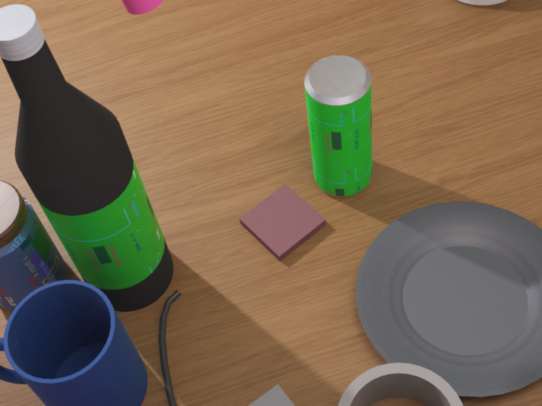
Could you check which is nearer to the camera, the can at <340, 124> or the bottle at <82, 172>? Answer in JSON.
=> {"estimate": "bottle"}
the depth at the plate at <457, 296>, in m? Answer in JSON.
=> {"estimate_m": 0.709}
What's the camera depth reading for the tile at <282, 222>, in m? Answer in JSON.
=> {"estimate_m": 0.761}
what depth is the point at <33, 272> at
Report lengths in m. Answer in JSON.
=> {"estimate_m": 0.706}
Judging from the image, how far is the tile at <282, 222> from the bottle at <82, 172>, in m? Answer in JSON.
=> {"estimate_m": 0.229}
